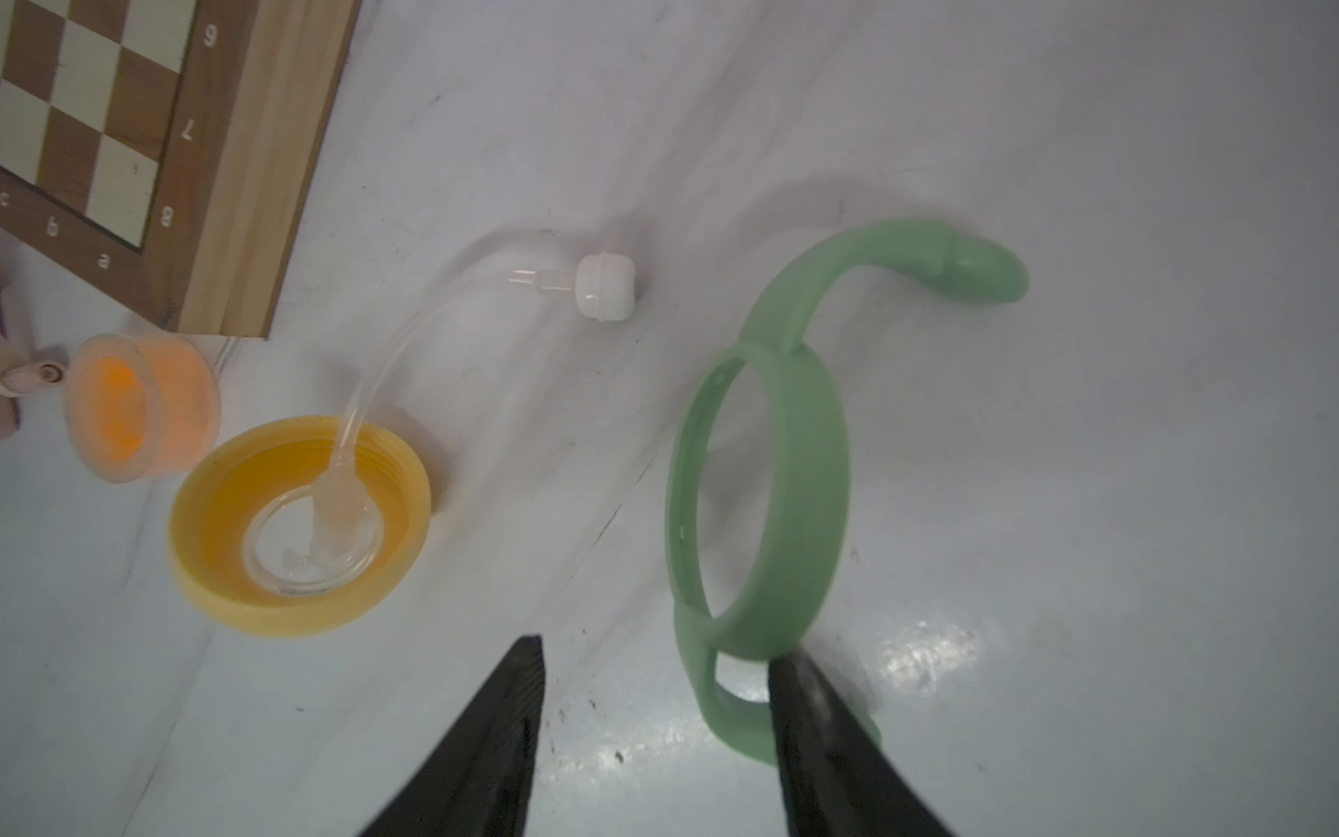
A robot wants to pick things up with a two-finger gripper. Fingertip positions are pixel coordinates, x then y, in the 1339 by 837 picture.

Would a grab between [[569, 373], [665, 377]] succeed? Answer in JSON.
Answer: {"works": false, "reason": "misses"}

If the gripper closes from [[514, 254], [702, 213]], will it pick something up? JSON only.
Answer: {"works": false, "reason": "slips"}

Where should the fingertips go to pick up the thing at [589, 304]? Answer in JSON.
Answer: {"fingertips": [[555, 290], [674, 292]]}

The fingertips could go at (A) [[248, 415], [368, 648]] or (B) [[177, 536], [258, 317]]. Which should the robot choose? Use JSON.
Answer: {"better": "A", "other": "misses"}

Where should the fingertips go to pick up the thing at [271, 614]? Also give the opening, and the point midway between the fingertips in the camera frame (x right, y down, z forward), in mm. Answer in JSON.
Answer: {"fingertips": [[267, 389], [384, 645]], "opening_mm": 82, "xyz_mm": [-100, 32, 143]}

